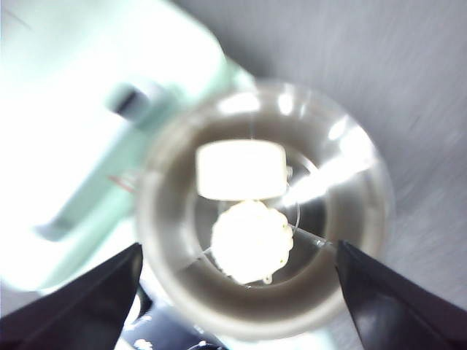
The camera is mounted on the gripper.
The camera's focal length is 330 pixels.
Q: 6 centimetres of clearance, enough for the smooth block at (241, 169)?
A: Yes.
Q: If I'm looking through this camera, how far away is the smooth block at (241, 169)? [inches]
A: I'd estimate 8.4 inches.
